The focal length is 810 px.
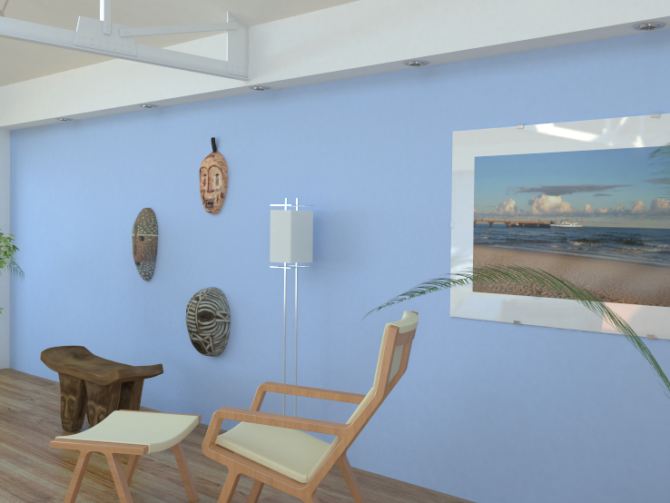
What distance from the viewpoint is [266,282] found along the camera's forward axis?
16.6ft

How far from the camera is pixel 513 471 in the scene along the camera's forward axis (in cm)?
385

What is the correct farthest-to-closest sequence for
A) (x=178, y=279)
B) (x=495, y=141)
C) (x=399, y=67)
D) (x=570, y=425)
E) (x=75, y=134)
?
(x=75, y=134)
(x=178, y=279)
(x=399, y=67)
(x=495, y=141)
(x=570, y=425)

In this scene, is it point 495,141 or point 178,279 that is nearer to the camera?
point 495,141

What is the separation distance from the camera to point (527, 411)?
3795mm

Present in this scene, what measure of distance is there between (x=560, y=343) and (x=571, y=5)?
149cm

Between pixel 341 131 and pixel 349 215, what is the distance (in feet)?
1.60

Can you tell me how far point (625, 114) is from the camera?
3.44 m

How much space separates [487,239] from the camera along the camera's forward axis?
12.9 ft

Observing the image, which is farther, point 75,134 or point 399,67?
point 75,134

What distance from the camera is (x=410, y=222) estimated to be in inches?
168

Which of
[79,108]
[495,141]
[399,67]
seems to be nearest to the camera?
[495,141]

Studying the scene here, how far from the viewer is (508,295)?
384cm

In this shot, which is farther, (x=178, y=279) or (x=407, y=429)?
(x=178, y=279)

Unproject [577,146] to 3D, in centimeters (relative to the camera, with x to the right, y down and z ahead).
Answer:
(109, -47, 359)

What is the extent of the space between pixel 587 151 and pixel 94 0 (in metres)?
3.22

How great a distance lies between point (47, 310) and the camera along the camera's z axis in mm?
7016

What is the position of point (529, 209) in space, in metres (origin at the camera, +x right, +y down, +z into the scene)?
(0.91, -0.20, 3.76)

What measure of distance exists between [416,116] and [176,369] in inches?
105

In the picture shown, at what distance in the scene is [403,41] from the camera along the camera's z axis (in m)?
4.01

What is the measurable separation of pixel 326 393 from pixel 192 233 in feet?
7.08

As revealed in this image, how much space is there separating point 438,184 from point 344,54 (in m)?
0.87

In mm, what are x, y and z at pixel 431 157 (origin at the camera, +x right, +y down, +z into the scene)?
(501, -487, 4157)
